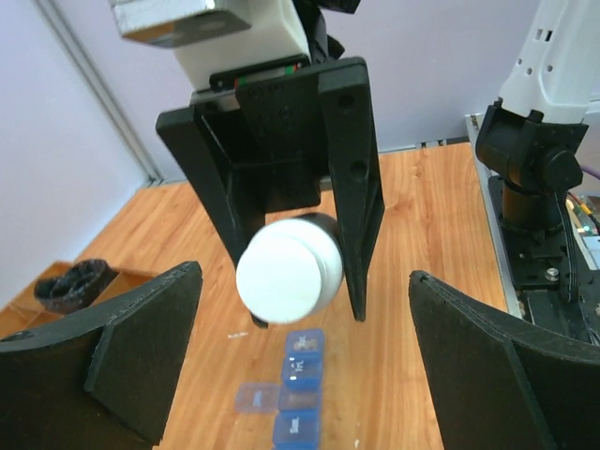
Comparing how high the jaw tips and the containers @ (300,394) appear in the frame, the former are higher.
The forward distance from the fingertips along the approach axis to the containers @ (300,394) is 0.018 meters.
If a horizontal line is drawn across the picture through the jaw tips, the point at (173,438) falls below it.
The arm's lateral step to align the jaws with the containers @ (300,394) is 0.005 meters to the left.
